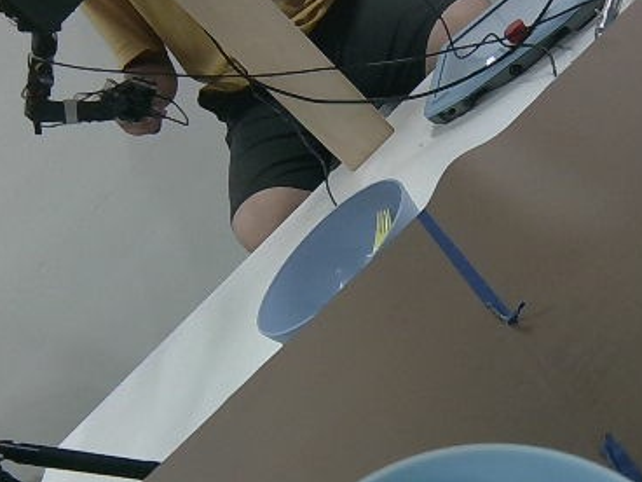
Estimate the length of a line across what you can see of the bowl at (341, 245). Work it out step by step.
Physical size ≈ 19.5 cm
Opposite edges: (258, 328), (401, 185)
Size in pixels = √((401 − 258)² + (328 − 185)²) = 202 px
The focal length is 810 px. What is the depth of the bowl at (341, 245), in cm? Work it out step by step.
Depth = focal length × physical size / size in pixels = 810 × 19.5 / 202 = 78.2 cm
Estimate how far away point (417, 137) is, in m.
1.130
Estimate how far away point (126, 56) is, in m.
1.601
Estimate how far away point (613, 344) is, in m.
0.394
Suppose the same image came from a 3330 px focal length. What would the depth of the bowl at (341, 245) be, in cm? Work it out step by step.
Depth = focal length × physical size / size in pixels = 3330 × 19.5 / 202 = 321.5 cm
